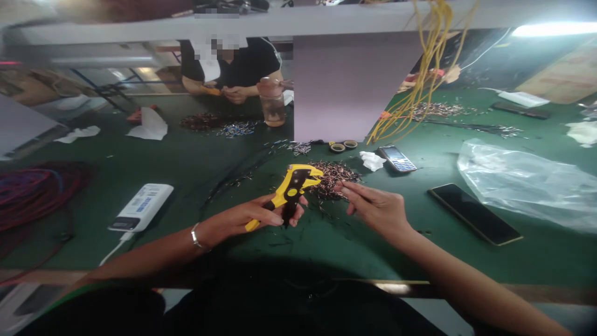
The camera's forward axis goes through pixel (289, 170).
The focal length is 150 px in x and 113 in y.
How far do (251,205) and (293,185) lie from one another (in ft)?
0.265

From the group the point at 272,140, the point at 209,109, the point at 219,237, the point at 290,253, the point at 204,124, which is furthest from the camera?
the point at 209,109

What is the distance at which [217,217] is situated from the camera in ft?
0.830

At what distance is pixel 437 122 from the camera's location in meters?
0.572

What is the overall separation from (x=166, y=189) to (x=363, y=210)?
18.77 inches

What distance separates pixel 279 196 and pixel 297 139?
33.4 centimetres

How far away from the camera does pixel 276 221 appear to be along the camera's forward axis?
0.216 metres

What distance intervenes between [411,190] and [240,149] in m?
0.526

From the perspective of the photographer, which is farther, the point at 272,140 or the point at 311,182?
the point at 272,140

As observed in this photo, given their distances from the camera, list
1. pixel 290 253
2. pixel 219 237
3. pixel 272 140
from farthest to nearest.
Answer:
pixel 272 140 → pixel 290 253 → pixel 219 237

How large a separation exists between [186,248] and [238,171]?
10.25 inches

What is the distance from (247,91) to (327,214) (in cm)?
73.2

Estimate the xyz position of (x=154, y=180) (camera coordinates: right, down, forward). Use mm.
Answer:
(-410, 42, 449)

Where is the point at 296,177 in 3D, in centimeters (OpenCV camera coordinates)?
(1.1, 1.5, 23.0)

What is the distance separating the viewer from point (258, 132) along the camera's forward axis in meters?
0.559

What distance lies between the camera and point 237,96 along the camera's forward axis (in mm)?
623

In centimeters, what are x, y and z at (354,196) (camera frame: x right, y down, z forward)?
(10.5, 5.8, 24.0)

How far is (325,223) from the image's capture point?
0.338 metres

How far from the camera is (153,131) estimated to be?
558 mm

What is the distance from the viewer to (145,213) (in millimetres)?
348

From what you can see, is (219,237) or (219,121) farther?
(219,121)

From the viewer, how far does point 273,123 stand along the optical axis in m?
0.579

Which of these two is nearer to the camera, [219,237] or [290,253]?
[219,237]
